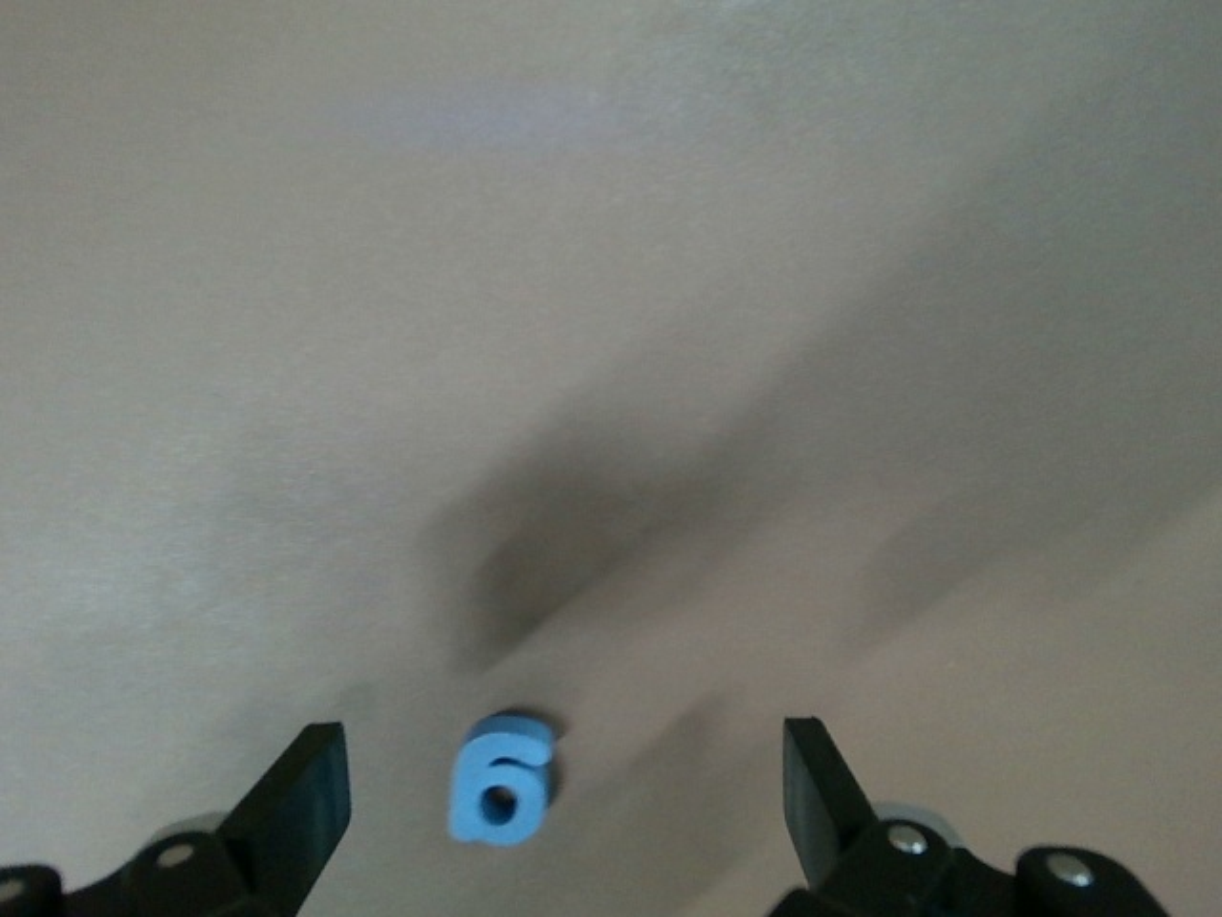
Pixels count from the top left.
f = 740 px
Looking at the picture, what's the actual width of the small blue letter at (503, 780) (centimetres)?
About 2.4 centimetres
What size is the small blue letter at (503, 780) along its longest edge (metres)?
About 0.034 metres
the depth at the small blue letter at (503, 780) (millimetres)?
About 184 millimetres
